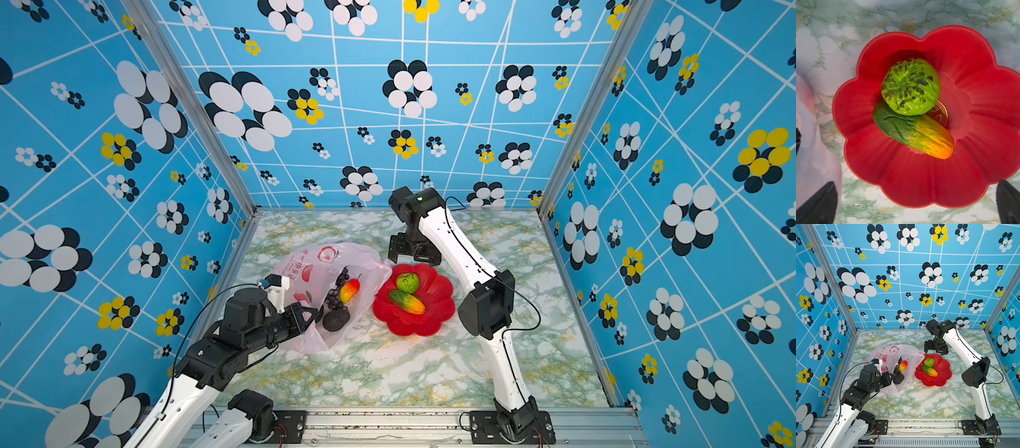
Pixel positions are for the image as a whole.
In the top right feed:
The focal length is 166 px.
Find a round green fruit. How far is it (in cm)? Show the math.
Position in the image: (910, 87)
Edges: (889, 105), (934, 69)
Span in the image = sqrt((934 - 889)**2 + (105 - 69)**2) = 58 px
Real span ~ 6.5 cm
Depth = focal length * real span / span in the image = 166 * 6.5 / 58 = 18.6 cm
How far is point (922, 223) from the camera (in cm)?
34.9
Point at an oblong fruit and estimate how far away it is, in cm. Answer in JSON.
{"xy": [914, 130], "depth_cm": 21.9}
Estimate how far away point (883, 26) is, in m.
0.22
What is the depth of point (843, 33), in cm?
23.1
